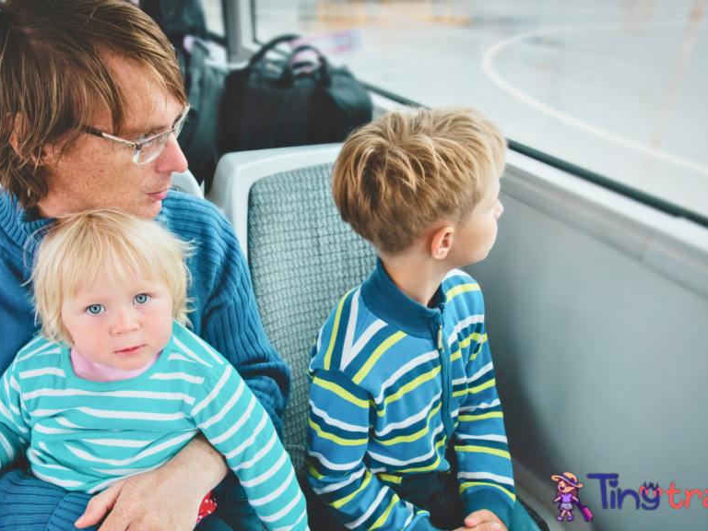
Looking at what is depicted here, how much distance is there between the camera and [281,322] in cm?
127

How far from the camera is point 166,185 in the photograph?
89 centimetres

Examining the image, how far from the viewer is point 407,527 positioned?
3.39ft

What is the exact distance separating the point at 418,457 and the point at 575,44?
236 cm

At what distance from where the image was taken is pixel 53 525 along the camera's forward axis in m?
0.78

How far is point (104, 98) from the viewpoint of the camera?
0.75m

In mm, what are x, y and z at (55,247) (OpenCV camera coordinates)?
(-443, -27, 749)

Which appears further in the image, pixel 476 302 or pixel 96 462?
pixel 476 302

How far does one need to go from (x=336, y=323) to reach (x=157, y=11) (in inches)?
42.1

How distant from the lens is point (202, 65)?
1622 mm

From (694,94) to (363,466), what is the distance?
1.49 m

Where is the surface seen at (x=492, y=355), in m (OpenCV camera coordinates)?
(0.39, 0.25, 1.52)

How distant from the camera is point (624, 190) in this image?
1222mm

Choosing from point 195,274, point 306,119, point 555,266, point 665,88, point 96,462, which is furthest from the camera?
point 665,88

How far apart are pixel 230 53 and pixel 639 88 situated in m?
1.89

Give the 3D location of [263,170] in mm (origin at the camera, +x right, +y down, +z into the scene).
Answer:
(-225, -235, 1281)

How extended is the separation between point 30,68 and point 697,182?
1.36 m

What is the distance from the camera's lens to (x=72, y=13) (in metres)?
0.76

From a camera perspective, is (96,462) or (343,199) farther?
(343,199)

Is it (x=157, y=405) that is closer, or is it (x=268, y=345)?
(x=157, y=405)

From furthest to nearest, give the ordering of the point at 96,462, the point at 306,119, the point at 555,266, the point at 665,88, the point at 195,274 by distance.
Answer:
the point at 665,88 → the point at 306,119 → the point at 555,266 → the point at 195,274 → the point at 96,462

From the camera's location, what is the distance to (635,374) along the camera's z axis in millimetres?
1164

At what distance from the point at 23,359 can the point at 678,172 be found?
1.46 metres
